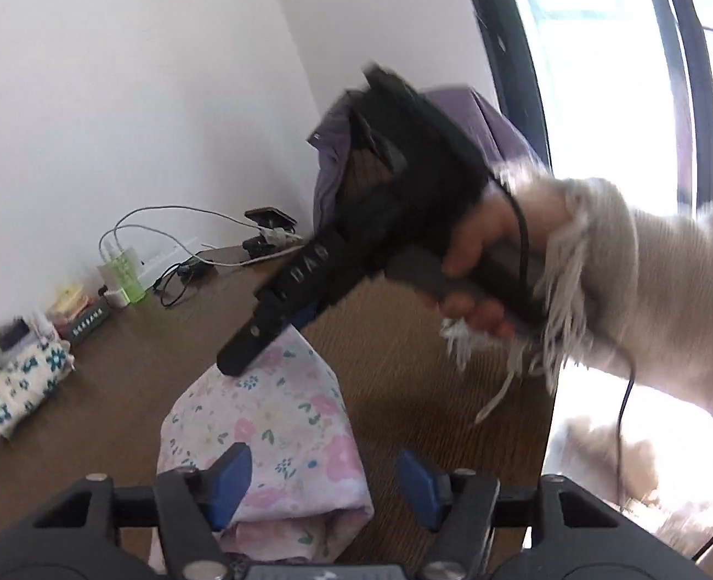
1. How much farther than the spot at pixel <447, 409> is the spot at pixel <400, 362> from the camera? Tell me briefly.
Close to 5.7 cm.
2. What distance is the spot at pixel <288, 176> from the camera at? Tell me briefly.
It's roughly 118.9 cm from the lens.
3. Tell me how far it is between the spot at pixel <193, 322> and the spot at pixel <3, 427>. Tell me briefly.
Straight line: 30.2 cm.
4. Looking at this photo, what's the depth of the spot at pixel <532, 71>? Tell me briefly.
It's roughly 100.3 cm from the lens.
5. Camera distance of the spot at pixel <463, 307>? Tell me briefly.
The depth is 21.5 cm.
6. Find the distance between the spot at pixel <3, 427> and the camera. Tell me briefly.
About 35.0 cm from the camera.
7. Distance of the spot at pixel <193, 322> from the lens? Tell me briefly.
The depth is 48.5 cm.
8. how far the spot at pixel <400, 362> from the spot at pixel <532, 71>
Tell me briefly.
They're about 111.4 cm apart.
